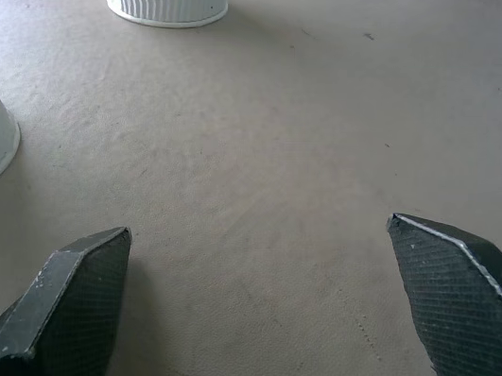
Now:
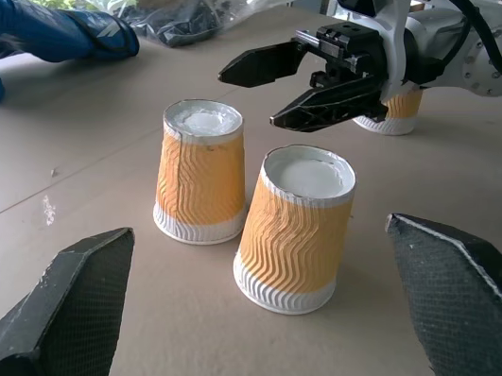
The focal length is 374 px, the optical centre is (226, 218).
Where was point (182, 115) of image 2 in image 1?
out of view
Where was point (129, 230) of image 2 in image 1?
on the gripper
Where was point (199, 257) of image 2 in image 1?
[131, 36]
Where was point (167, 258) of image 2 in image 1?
[93, 30]
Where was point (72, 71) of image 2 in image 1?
out of view
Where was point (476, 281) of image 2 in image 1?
on the gripper
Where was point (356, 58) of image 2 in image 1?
out of view
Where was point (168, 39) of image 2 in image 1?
out of view
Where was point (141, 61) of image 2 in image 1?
out of view
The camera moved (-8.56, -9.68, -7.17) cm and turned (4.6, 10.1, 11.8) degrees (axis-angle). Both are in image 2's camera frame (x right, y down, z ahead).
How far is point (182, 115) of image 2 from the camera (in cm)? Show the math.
Same point in image 1: out of view, so can't triangulate
Estimated depth ≈ 25.0 cm
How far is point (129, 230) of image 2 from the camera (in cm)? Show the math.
Same point in image 1: it moves with the camera, so can't triangulate
Estimated depth ≈ 9.7 cm
